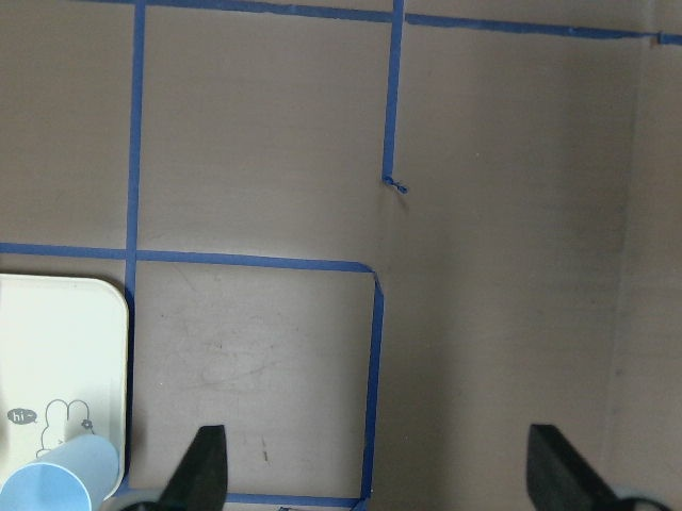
Please give the three-axis offset from the jaws to the light blue cup. Measure in inches.
Roughly 11.1 inches left, 6.7 inches down and 10.2 inches forward.
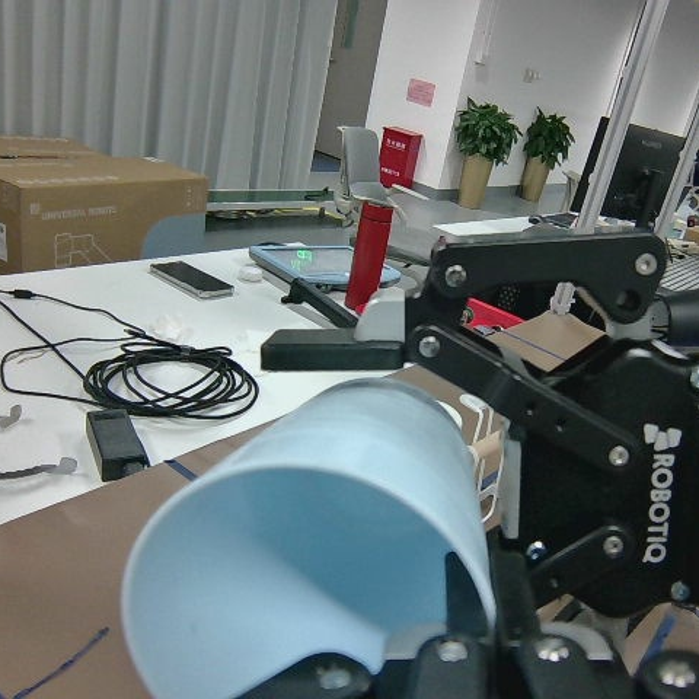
Please give the three-axis offset from the jaws to the light blue cup. Measure in inches.
Roughly 1.9 inches left, 0.0 inches up and 1.1 inches forward.
